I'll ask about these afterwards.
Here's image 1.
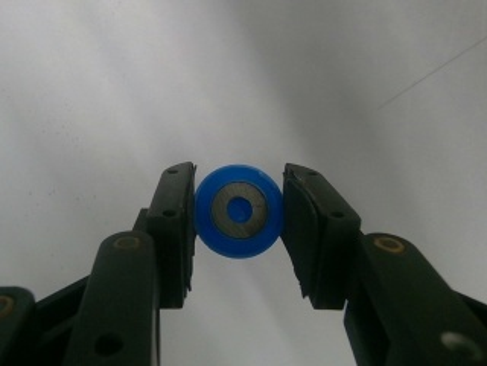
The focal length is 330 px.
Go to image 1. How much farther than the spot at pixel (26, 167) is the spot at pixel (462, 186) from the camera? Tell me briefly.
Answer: Approximately 26 mm.
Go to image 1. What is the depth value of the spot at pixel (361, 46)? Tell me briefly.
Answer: Somewhere near 155 mm.
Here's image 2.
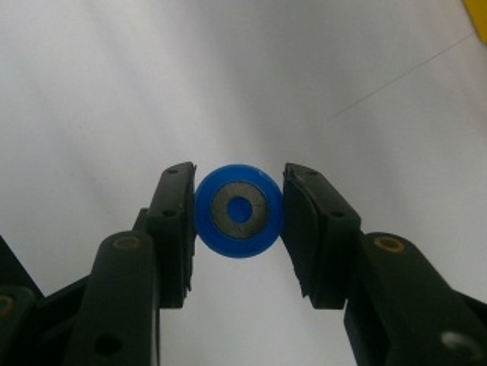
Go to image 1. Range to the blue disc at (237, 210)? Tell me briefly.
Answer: Estimated at 90 mm.
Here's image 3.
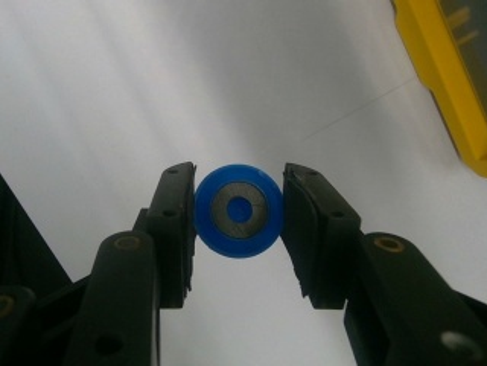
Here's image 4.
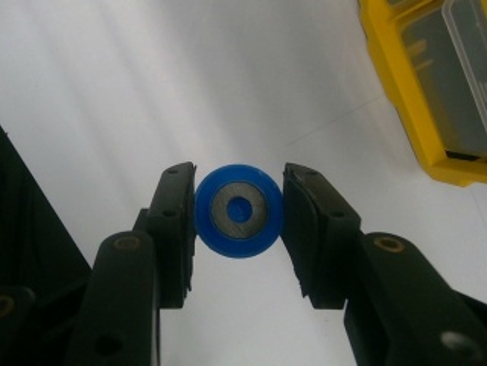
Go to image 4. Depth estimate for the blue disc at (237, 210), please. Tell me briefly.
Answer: Around 93 mm.
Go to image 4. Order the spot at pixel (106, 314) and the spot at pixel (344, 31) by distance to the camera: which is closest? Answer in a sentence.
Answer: That would be the spot at pixel (106, 314).
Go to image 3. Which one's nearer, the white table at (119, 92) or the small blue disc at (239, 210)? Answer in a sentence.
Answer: The small blue disc is closest.
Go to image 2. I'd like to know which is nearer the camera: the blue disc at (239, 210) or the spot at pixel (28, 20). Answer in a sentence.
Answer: The blue disc at (239, 210) is in front.
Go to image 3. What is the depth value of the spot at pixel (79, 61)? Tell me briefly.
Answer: Around 227 mm.
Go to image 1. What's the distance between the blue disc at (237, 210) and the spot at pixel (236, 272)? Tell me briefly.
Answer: About 86 mm apart.
